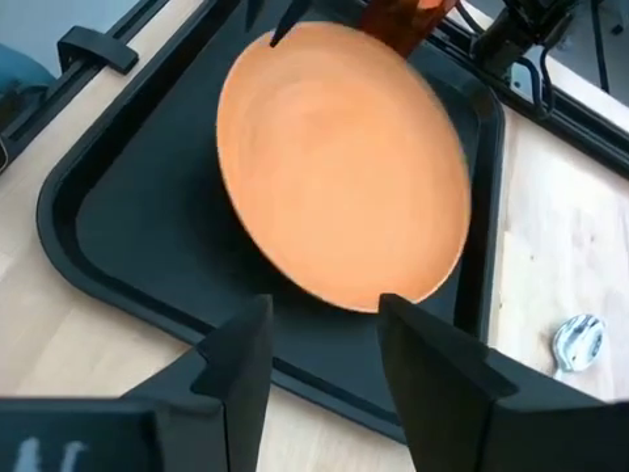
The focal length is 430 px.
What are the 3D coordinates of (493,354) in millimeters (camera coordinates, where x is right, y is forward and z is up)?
(30, 74, -20)

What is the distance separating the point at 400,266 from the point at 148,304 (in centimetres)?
20.3

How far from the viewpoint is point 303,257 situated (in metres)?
0.330

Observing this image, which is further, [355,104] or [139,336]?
[355,104]

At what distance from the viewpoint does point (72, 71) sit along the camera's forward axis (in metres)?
0.336

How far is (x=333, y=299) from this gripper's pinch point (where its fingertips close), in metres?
0.207

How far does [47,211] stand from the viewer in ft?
0.854

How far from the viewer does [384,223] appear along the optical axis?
38.3 cm

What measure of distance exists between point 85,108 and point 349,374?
0.291 metres

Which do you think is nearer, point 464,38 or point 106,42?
point 106,42

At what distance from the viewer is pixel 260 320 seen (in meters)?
0.087

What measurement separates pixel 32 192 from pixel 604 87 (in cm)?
322.8

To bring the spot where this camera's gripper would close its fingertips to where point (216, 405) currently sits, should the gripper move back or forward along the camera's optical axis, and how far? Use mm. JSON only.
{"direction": "back", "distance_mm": 55}

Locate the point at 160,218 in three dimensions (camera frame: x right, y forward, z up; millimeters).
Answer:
(-115, 312, 13)

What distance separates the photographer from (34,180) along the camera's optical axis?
0.937 feet

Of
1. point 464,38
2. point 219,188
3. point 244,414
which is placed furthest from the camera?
point 464,38

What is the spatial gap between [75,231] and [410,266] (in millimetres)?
260

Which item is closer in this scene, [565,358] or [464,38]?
[565,358]

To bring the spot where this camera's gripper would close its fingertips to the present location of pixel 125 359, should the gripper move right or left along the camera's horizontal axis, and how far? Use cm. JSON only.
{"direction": "left", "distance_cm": 12.2}

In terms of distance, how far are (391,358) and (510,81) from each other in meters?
0.573

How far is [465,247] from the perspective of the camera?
0.429 metres

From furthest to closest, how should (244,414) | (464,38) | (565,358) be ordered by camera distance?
(464,38), (565,358), (244,414)

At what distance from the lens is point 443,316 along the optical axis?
38.3 centimetres

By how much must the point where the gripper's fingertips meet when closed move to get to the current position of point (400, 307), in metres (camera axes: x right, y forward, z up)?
(0.017, -0.012, 0.003)

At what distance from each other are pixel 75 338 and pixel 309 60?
0.312 metres

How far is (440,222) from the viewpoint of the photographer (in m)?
0.394

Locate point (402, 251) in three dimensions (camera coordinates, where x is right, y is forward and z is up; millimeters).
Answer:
(75, 374, -13)
